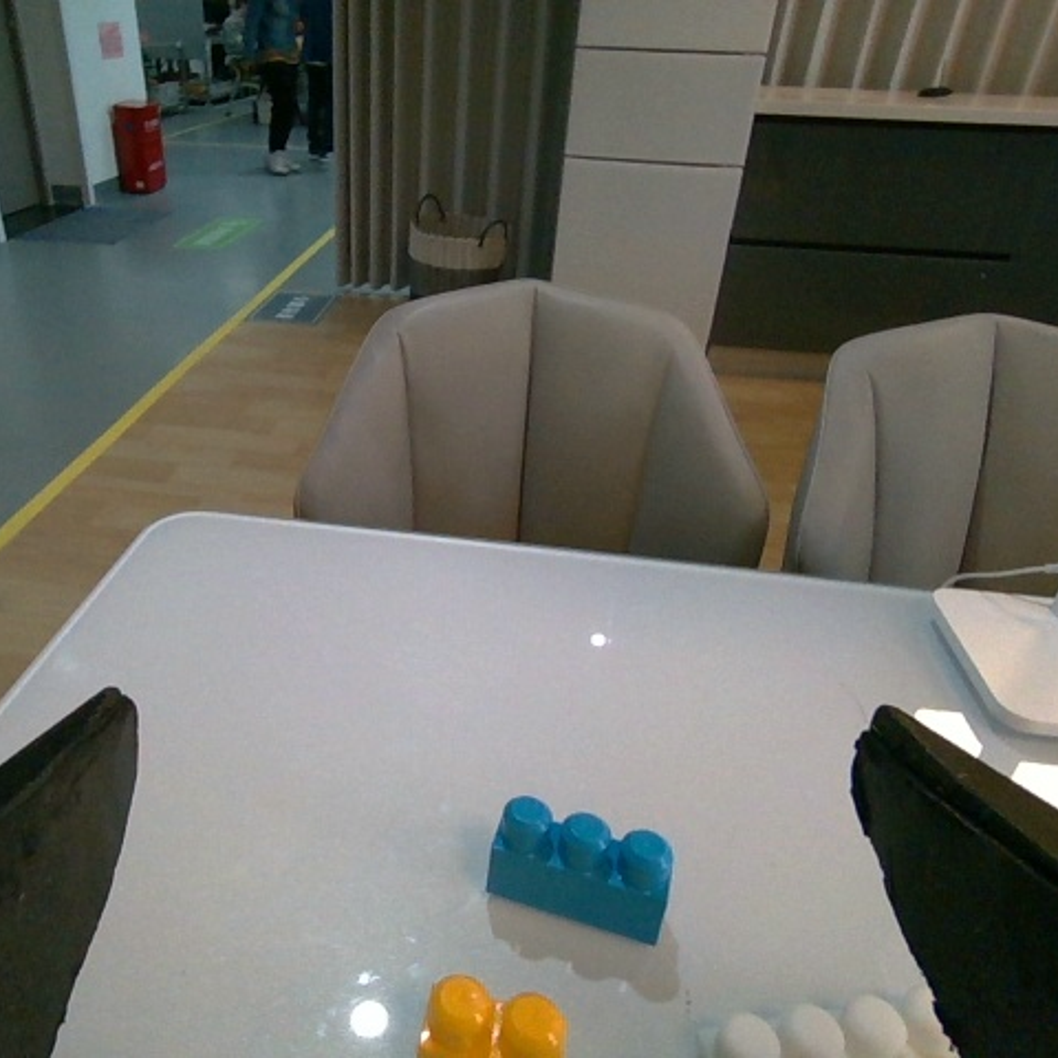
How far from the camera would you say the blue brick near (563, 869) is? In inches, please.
Maybe 17.8in.
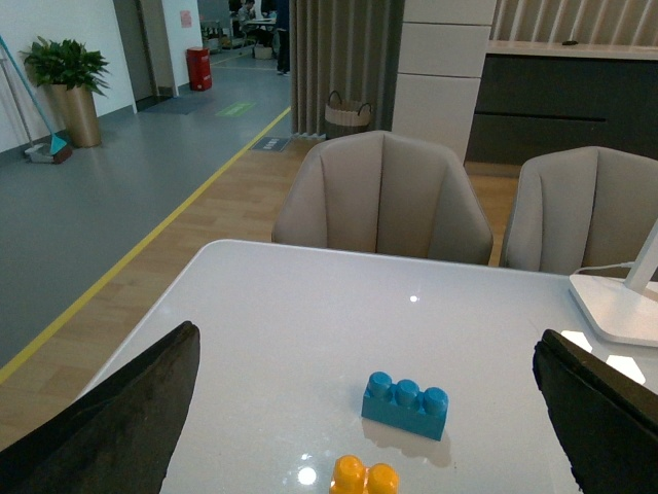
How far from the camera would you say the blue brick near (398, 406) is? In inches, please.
Maybe 17.9in.
